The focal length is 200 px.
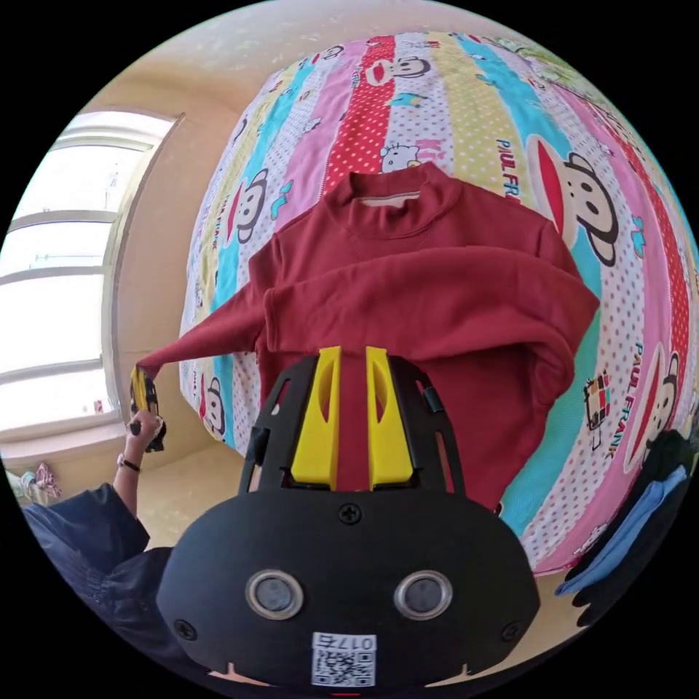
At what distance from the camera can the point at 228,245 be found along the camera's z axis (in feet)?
1.57

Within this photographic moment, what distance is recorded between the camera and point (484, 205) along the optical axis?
189 millimetres

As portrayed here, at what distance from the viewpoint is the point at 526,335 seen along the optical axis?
0.17 meters

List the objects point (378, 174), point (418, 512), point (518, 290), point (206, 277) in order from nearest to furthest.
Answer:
point (418, 512) < point (518, 290) < point (378, 174) < point (206, 277)

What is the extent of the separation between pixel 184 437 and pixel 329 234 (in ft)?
5.69

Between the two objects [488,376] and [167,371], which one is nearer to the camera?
[488,376]

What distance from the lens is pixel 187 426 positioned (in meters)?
1.22

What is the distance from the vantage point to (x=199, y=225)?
1.873 feet

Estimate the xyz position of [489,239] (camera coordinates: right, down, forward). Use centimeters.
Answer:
(18.3, -15.1, 19.8)

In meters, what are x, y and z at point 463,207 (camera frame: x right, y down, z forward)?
(0.156, -0.201, 0.204)

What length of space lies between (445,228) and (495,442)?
28.8 cm

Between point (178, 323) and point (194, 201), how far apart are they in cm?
77.7

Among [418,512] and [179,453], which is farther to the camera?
[179,453]

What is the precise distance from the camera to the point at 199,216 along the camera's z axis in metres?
0.57

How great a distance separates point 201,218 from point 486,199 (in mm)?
918

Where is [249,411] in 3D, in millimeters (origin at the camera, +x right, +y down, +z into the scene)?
(-249, 138, 469)

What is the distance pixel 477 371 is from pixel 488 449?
10.8 centimetres

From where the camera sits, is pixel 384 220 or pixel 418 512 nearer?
pixel 418 512

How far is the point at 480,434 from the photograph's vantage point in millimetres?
219

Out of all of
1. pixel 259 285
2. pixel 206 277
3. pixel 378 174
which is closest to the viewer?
pixel 378 174

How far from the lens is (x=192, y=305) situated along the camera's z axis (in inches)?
23.73

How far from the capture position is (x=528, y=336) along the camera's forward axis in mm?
166
